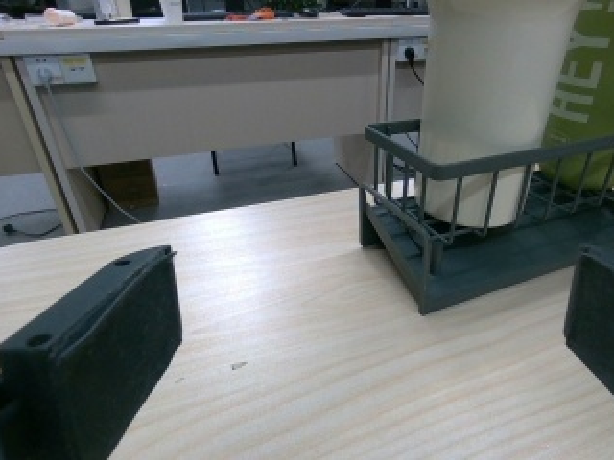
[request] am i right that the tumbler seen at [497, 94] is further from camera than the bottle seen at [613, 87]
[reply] nope
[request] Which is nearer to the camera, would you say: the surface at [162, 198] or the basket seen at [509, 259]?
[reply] the basket seen at [509, 259]
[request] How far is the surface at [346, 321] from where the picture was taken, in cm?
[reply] 27.3 centimetres
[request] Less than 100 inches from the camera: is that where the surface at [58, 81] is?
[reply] yep
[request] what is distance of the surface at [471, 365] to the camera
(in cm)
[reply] 23.5 centimetres
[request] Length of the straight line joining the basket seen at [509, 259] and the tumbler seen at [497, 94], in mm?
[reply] 124 millimetres
